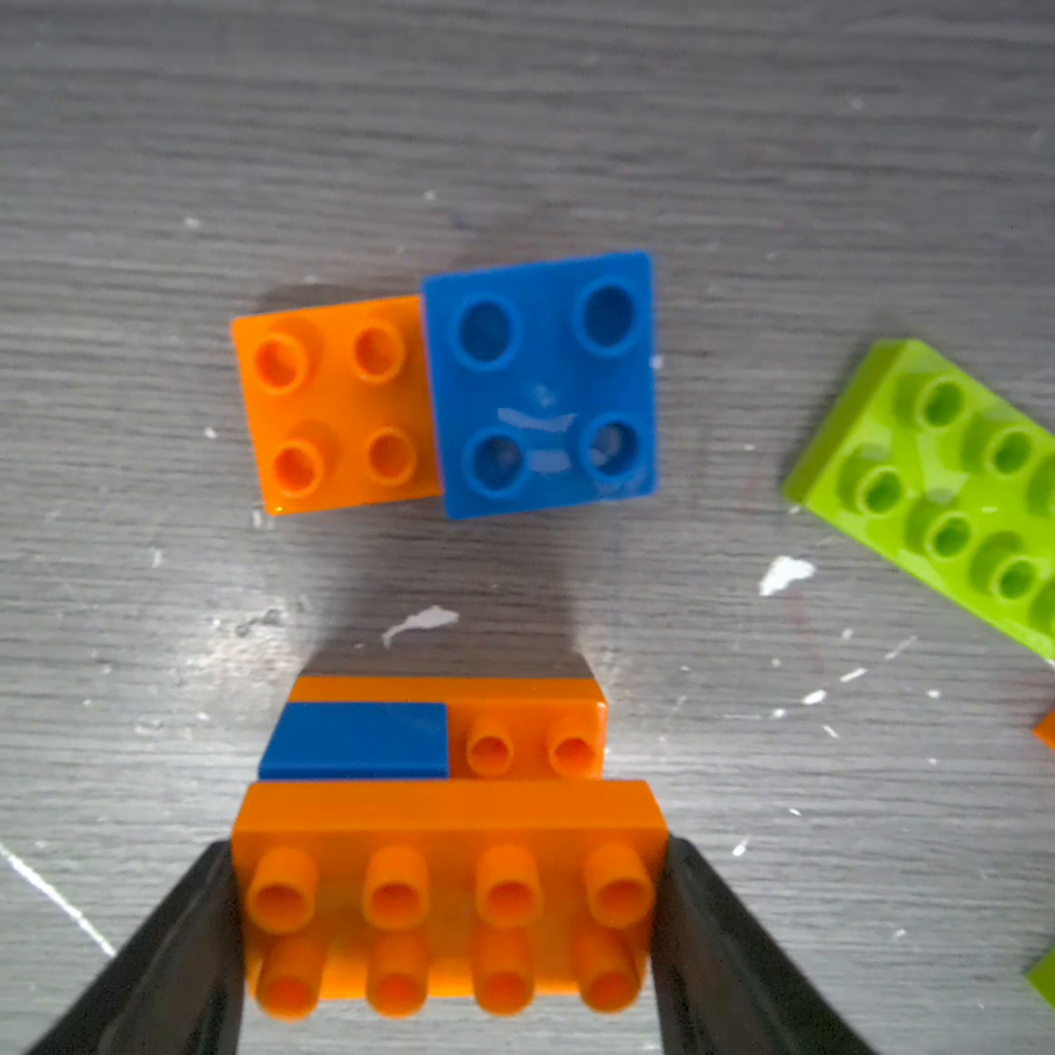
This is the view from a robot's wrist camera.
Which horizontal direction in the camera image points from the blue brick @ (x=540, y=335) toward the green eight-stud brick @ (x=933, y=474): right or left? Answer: Right.
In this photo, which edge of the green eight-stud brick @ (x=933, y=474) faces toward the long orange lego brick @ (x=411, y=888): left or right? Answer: Left.
